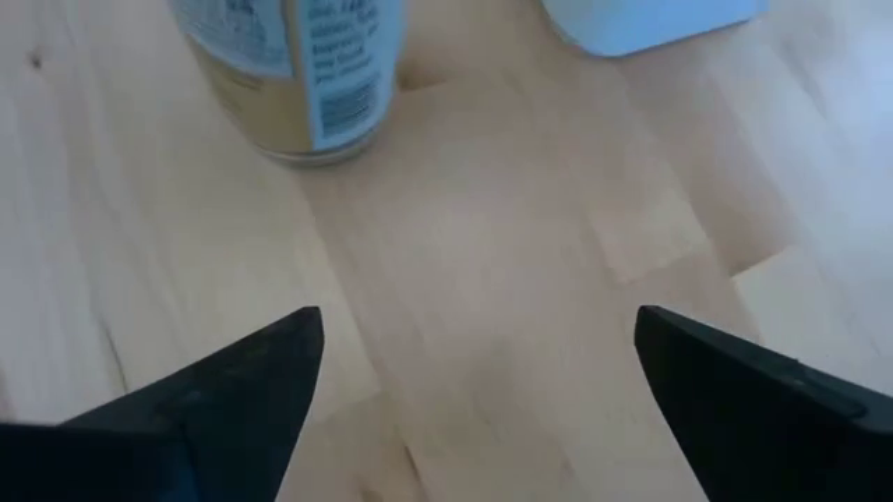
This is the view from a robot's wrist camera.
### Up or down relative to the camera picture to get the arm pointing at the jar @ (295, 70)?
I'd say up.

### how much further forward from the gripper tips to the jar @ (295, 70)
I need it in cm.
1.8 centimeters ahead.

### Work out how far left or right the jar @ (295, 70) is from the claw. I need it in cm.
Something like 4.6 centimeters left.

